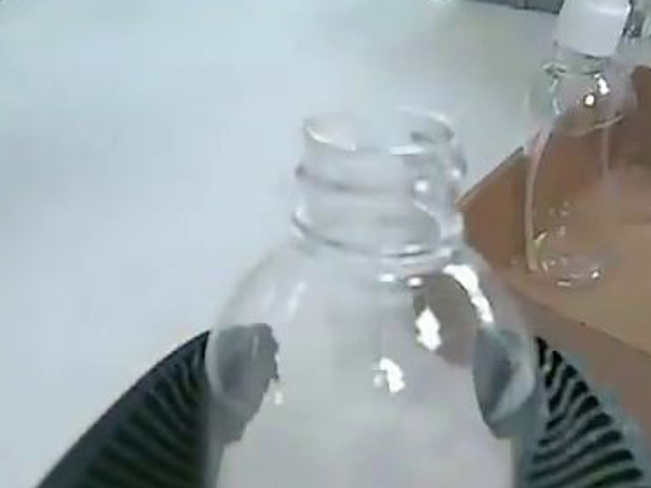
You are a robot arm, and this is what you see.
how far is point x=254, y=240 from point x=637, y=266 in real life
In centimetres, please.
Looks like 17.9 centimetres.
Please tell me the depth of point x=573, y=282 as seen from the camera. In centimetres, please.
Approximately 32.8 centimetres.
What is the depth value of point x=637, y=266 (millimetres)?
Its depth is about 330 millimetres.
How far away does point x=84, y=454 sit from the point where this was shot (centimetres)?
That's 9.4 centimetres.
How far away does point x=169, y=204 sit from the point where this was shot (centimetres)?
About 41.9 centimetres from the camera.
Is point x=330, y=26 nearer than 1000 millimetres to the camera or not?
yes
